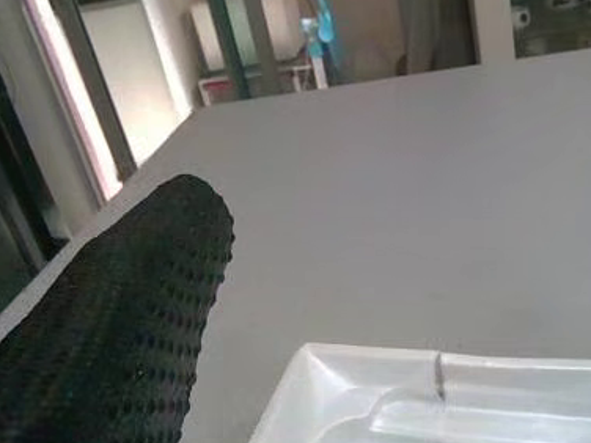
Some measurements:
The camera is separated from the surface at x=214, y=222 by 10.0 centimeters.
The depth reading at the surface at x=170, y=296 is 8.2 centimeters.
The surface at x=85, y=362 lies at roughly 6.6 centimeters from the camera.
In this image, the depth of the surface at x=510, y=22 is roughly 100.9 centimeters.
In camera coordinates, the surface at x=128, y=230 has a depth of 8.3 centimeters.
